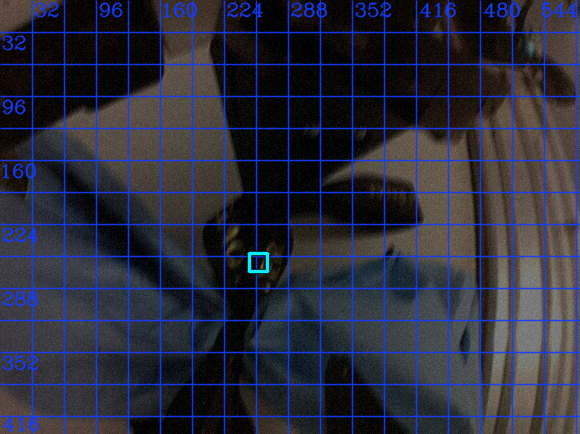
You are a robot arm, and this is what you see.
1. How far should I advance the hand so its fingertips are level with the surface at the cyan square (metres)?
approx. 0.047 m
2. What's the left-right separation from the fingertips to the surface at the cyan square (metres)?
left: 0.011 m
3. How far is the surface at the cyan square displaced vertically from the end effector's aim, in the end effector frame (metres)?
up: 0.011 m
